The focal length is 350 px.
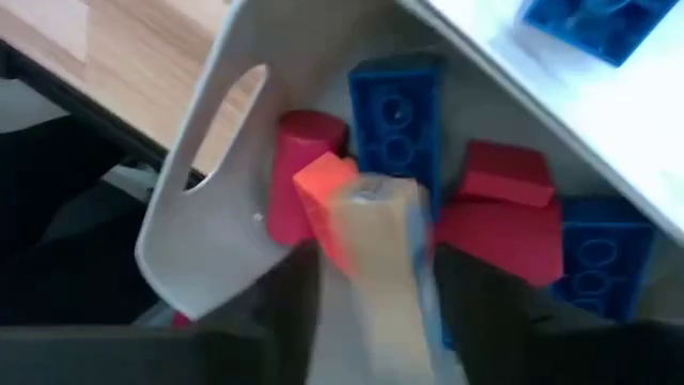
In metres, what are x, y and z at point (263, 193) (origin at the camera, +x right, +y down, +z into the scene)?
(-0.042, -0.001, 0.175)

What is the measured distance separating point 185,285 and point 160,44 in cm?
12.3

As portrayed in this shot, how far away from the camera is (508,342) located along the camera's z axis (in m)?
0.066

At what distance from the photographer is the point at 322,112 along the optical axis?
158 millimetres

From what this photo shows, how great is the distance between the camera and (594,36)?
10.0 centimetres

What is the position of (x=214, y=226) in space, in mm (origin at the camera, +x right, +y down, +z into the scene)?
(-60, 14, 155)

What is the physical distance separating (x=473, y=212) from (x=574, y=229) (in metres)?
0.038

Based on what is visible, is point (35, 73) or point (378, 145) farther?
point (35, 73)

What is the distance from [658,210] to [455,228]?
60 mm

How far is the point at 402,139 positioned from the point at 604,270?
9.6 centimetres

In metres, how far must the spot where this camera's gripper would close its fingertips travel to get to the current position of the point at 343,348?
0.081

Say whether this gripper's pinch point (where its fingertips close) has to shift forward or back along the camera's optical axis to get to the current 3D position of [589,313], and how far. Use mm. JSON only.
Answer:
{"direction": "back", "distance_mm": 45}

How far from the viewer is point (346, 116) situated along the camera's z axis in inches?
6.15

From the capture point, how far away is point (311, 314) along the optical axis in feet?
0.295

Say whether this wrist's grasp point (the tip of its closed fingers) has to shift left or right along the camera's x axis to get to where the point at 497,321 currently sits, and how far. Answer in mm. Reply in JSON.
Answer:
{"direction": "right", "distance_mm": 20}

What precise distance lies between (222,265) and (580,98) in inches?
6.21

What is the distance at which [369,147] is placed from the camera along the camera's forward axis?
13.1 cm

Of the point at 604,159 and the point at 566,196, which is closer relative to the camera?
the point at 604,159

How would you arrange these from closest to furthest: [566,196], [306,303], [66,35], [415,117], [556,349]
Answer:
1. [556,349]
2. [306,303]
3. [415,117]
4. [566,196]
5. [66,35]

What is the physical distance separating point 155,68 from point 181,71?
0.055ft

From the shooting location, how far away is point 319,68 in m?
0.145

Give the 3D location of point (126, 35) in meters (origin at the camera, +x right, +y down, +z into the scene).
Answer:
(-0.116, -0.084, 0.180)

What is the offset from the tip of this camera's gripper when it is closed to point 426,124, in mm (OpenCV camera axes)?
(18, -44, 16)

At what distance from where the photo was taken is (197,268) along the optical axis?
0.145 meters

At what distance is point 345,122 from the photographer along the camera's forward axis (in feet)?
0.511

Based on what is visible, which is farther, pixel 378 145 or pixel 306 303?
pixel 378 145

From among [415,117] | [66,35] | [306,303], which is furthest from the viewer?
[66,35]
